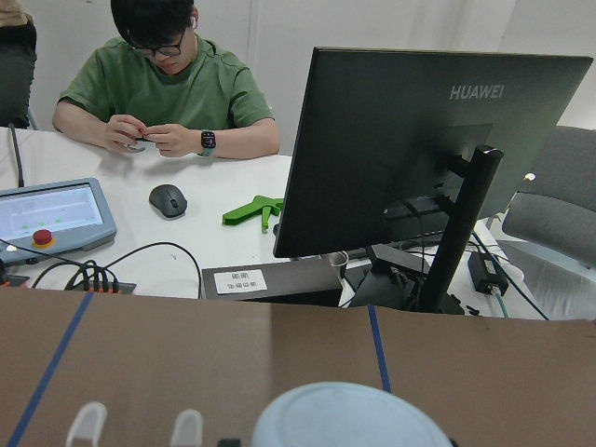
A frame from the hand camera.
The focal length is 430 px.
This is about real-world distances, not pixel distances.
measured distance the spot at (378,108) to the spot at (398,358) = 32.9 centimetres
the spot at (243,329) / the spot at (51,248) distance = 41.6 centimetres
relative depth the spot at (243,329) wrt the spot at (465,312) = -23.2 centimetres
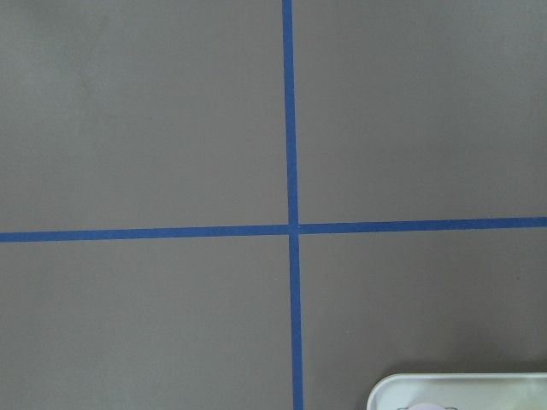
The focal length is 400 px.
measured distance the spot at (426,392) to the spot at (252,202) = 25.0 centimetres
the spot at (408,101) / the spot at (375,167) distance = 7.4 centimetres
